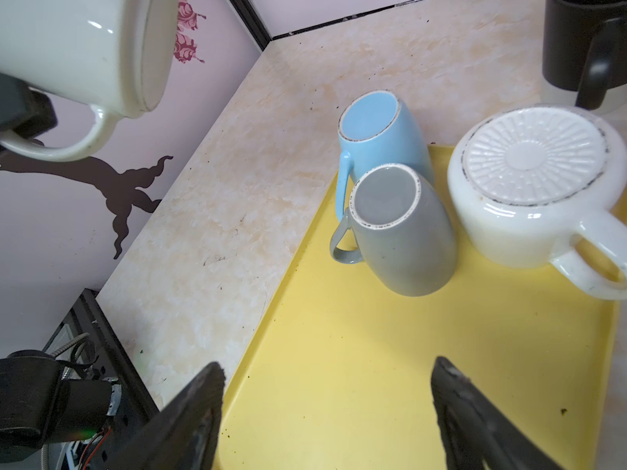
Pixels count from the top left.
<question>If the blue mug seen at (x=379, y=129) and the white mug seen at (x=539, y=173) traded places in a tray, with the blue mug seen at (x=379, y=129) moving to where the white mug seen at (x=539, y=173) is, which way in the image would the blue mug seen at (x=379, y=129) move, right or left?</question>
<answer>right</answer>
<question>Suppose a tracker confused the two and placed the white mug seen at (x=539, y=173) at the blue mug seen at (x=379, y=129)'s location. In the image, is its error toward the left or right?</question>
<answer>left</answer>
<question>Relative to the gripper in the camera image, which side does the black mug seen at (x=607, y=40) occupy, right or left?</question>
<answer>right</answer>
